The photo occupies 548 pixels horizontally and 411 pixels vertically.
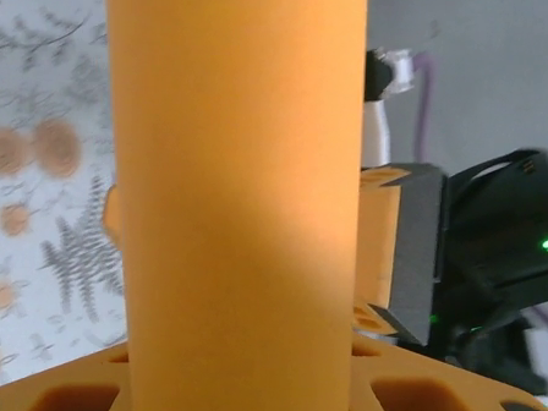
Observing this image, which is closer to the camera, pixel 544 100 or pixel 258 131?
pixel 258 131

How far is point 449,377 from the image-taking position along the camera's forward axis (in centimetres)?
7.4

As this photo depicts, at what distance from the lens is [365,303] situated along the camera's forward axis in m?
0.14

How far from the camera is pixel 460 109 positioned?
70.6 cm

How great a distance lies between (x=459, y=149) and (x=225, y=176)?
28.52 inches

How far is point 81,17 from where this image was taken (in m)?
0.33

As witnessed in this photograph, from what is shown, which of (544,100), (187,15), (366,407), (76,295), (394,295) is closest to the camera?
(187,15)

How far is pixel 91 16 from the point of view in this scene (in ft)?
1.10

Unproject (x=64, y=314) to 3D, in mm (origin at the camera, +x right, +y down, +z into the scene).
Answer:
(-133, 69, 299)

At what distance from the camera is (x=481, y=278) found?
256 millimetres

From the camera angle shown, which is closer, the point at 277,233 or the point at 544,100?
the point at 277,233

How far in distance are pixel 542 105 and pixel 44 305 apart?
659 millimetres

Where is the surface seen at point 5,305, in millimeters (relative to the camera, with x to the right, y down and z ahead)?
(-149, 56, 260)

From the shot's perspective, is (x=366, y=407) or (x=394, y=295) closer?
(x=366, y=407)

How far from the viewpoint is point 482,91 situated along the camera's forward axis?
69.2cm

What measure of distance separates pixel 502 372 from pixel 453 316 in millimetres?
43

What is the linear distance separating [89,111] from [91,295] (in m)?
0.13

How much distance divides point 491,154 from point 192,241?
72.7cm

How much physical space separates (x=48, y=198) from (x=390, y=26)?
598 millimetres

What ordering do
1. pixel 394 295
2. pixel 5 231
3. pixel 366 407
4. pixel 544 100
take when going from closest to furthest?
pixel 366 407 → pixel 394 295 → pixel 5 231 → pixel 544 100

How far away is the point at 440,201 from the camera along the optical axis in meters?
0.17

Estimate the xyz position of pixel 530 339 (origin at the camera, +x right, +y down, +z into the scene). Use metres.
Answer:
(0.154, 0.080, 0.309)

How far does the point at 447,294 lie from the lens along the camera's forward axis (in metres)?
0.28
